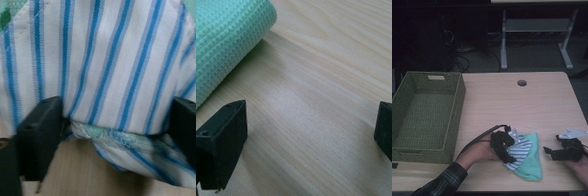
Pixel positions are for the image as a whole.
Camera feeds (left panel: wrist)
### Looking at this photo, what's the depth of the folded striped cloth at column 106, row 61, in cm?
8.0 centimetres.

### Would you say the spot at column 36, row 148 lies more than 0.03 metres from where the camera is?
Yes.

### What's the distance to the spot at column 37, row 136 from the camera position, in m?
0.062 metres.

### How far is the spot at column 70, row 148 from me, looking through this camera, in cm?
10.7 centimetres.

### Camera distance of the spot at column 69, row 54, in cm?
8.3 centimetres.

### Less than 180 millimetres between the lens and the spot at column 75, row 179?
Yes.

